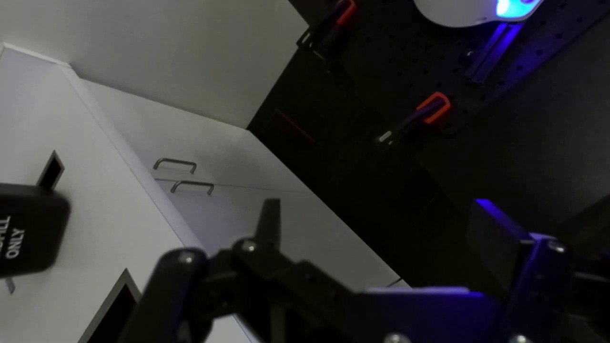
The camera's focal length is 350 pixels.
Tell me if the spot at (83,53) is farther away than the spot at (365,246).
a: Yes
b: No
b
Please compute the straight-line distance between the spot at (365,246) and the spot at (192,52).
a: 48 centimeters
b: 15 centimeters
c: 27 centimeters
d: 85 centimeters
d
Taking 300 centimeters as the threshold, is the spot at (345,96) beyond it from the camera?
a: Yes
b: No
b
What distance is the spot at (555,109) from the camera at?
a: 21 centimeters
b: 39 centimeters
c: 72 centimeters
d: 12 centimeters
b
